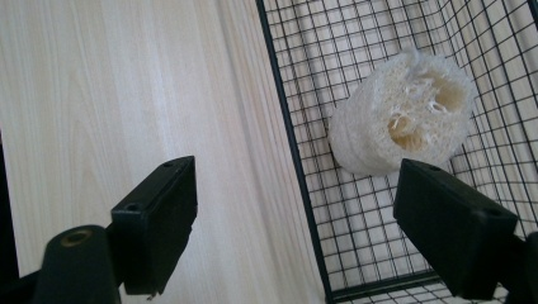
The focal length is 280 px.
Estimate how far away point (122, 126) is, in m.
0.23
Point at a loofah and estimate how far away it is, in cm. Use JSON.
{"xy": [400, 119], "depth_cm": 14.3}
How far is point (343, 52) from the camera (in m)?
0.23
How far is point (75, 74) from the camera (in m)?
0.24
